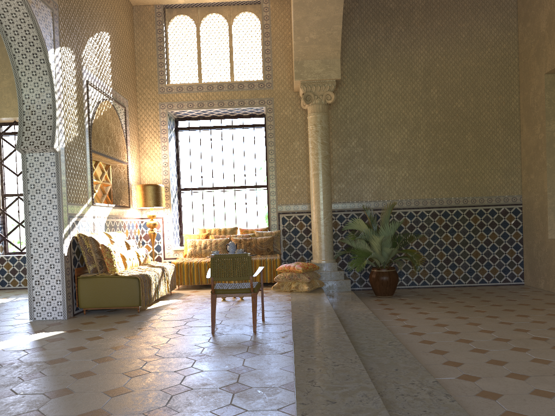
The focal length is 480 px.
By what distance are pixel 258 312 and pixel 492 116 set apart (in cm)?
922

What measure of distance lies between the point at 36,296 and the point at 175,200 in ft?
19.8

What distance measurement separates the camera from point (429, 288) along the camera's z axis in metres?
13.7

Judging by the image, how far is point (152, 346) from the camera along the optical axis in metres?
6.62

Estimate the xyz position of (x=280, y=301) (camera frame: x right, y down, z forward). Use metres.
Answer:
(0.06, 1.96, 10.08)

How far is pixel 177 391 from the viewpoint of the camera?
4.74 metres

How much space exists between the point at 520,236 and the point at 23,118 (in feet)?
41.6

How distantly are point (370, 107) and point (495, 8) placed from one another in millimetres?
4441

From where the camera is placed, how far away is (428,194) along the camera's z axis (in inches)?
542

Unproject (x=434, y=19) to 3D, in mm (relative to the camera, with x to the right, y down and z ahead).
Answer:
(4420, -5281, 13904)

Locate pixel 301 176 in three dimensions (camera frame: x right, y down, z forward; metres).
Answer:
(0.68, -0.90, 13.84)

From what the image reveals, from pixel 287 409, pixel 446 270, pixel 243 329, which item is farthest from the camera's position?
pixel 446 270

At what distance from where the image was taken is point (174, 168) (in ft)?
47.8

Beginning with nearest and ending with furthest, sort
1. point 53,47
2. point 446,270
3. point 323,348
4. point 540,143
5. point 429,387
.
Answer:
1. point 429,387
2. point 323,348
3. point 53,47
4. point 540,143
5. point 446,270

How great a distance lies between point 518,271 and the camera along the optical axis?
1364cm

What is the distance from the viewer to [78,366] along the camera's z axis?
5.77 metres

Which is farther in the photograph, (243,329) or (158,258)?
(158,258)

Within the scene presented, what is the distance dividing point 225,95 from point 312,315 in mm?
7839

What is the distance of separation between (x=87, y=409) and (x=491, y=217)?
12275 millimetres

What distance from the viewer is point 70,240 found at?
9251 millimetres

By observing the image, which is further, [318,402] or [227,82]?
[227,82]

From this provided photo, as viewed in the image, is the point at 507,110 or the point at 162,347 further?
the point at 507,110

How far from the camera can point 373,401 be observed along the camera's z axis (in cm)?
432
